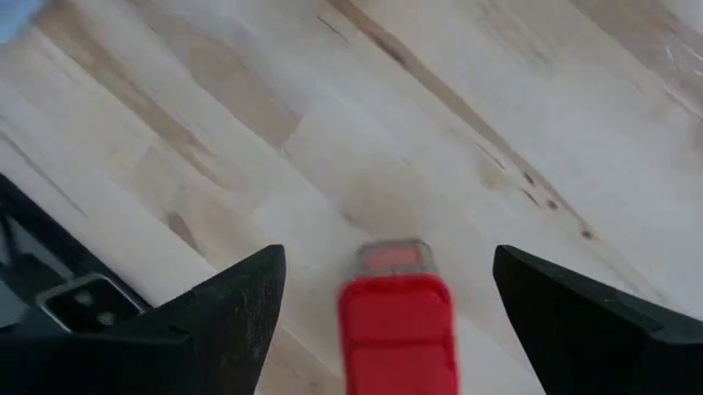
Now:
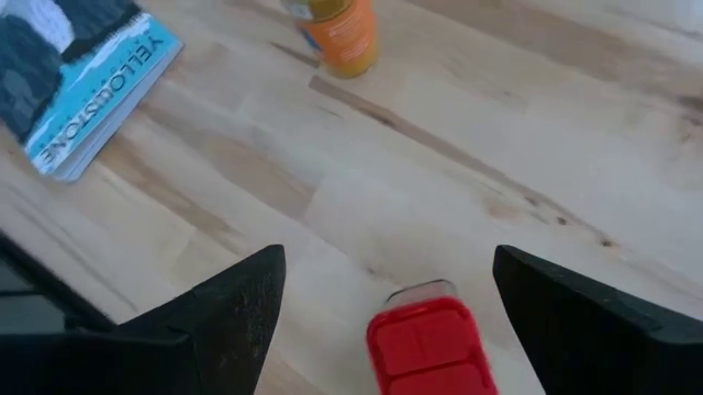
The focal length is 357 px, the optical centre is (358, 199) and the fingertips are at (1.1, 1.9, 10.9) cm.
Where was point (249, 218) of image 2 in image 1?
[221, 135]
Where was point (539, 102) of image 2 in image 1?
[569, 73]
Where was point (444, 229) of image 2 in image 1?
[432, 190]
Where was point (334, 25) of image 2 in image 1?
out of view
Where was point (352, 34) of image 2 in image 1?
out of view
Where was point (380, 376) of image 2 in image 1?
[346, 341]
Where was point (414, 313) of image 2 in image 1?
[393, 287]
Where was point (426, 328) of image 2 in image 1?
[403, 305]
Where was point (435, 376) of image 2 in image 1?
[401, 351]
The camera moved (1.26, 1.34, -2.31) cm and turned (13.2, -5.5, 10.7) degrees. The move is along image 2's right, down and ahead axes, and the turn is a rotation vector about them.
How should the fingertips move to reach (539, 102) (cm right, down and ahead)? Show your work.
In image 1: (569, 73)
Lens distortion: small
Corrected for the turn = (569, 73) rotated by (-13.2, 5.5, -10.7) degrees = (582, 116)
Parallax in x = 582 - 539 = 43 px
Pixels from centre = 582 - 358 = 224 px
Depth = (focal length * move right - pixels from centre * move ahead) / parallax = (357 * 1.26 - 224 * (-2.31)) / 43 = (449.82 - (-517.44)) / 43 = 967.26 / 43 = 22.5 cm
Right of the camera = (x - centre x) * depth / focal length = (539 - 358) * 22.5 / 357 = 11.4 cm
Down from the camera = (y - centre y) * depth / focal length = (102 - 199) * 22.5 / 357 = -6.1 cm
Offset = (right, down, depth) - fingertips = (11.4, -6.1, 22.5) - (1.1, 1.9, 10.9) = (10.3, -8.0, 11.6) cm
If I closed now, would that point be between the fingertips? no
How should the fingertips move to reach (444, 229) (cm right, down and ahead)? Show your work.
In image 1: (432, 190)
Lens distortion: small
Corrected for the turn = (432, 190) rotated by (-13.2, 5.5, -10.7) degrees = (475, 256)
Parallax in x = 475 - 444 = 31 px
Pixels from centre = 475 - 358 = 117 px
Depth = (focal length * move right - pixels from centre * move ahead) / parallax = (357 * 1.26 - 117 * (-2.31)) / 31 = (449.82 - (-270.27)) / 31 = 720.09 / 31 = 23.2 cm
Right of the camera = (x - centre x) * depth / focal length = (444 - 358) * 23.2 / 357 = 5.6 cm
Down from the camera = (y - centre y) * depth / focal length = (229 - 199) * 23.2 / 357 = 1.9 cm
Offset = (right, down, depth) - fingertips = (5.6, 1.9, 23.2) - (1.1, 1.9, 10.9) = (4.5, 0.0, 12.3) cm
If I closed now, would that point be between the fingertips? no
